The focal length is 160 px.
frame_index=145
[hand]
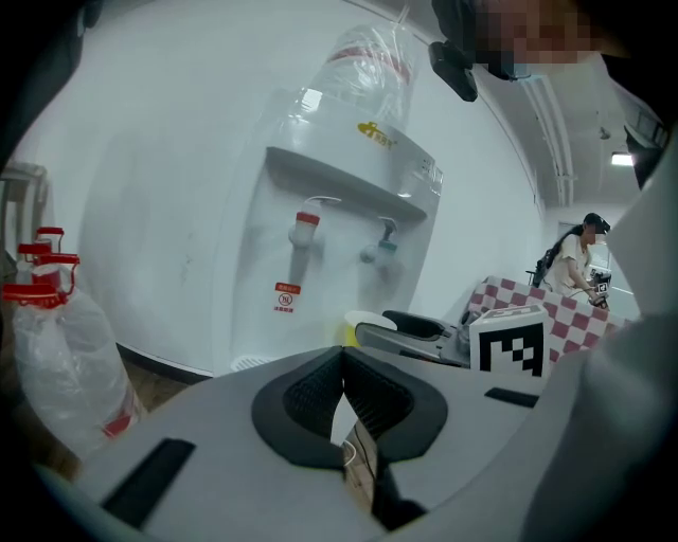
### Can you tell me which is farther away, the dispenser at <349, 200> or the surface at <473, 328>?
The dispenser at <349, 200> is more distant.

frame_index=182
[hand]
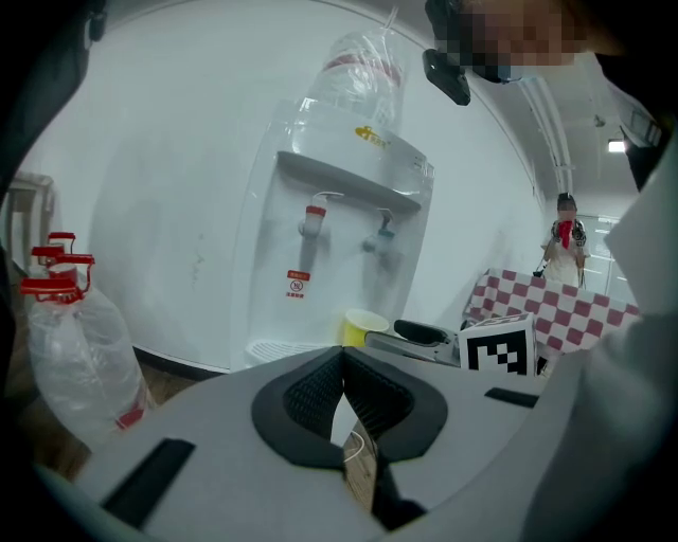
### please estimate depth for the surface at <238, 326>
Close to 19.4 centimeters.

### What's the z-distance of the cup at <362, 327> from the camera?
Maybe 23.3 centimeters.

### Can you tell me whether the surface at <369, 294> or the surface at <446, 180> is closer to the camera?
The surface at <369, 294> is the nearer one.

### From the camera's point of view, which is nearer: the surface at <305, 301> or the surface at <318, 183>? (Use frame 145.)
The nearer one is the surface at <318, 183>.

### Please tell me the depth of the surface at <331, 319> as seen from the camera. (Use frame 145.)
Roughly 24.0 centimeters.

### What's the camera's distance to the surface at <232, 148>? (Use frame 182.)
Its depth is about 33.8 centimeters.

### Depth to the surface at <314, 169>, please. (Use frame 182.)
19.4 centimeters or so.

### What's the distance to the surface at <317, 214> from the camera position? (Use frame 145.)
About 15.5 centimeters from the camera.

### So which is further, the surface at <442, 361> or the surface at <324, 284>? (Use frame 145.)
The surface at <324, 284> is more distant.

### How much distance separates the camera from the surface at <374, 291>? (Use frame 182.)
I'd estimate 28.5 centimeters.

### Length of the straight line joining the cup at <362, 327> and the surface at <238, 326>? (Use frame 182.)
Around 17.9 centimeters.

